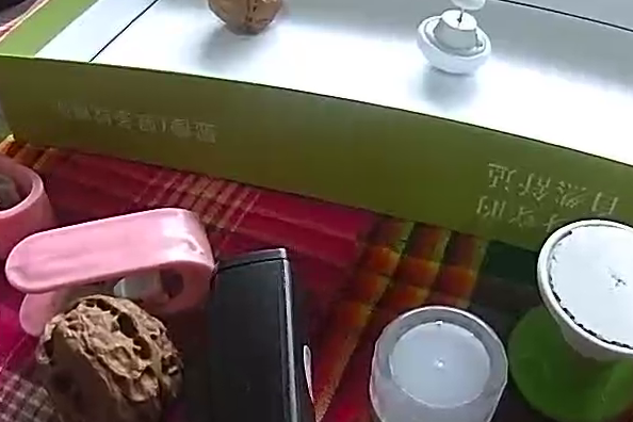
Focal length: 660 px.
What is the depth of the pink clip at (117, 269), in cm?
14.7
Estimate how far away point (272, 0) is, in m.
0.228
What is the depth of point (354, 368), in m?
0.144
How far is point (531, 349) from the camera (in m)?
0.135
